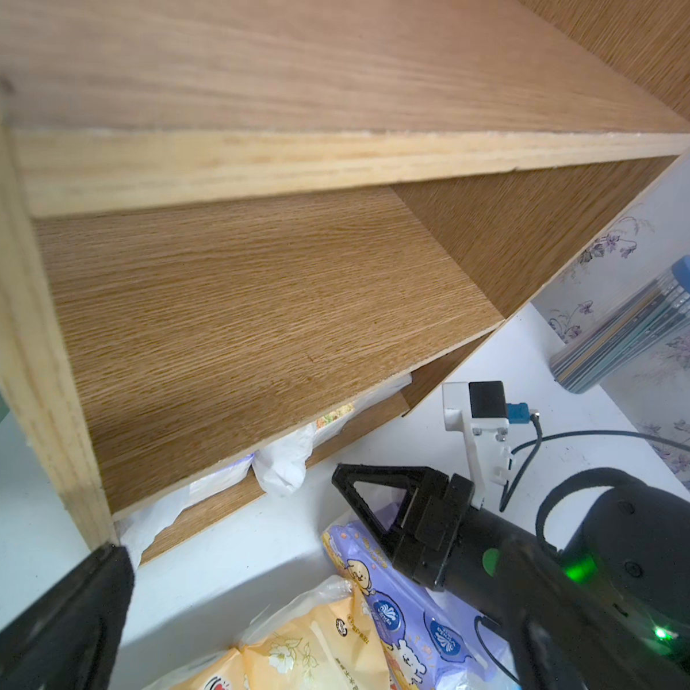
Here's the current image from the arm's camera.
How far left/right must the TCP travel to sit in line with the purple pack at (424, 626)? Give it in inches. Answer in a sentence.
The lateral offset of the purple pack at (424, 626) from the gripper fingertips is 3.1 in right.
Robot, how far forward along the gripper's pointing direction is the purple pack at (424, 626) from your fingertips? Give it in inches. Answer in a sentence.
The forward distance from the fingertips along the tool axis to the purple pack at (424, 626) is 4.0 in.
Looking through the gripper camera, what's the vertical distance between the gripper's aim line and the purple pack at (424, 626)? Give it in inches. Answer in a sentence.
Viewed through the wrist-mounted camera, the purple pack at (424, 626) is displaced vertically from the gripper's boresight by 8.5 in down.
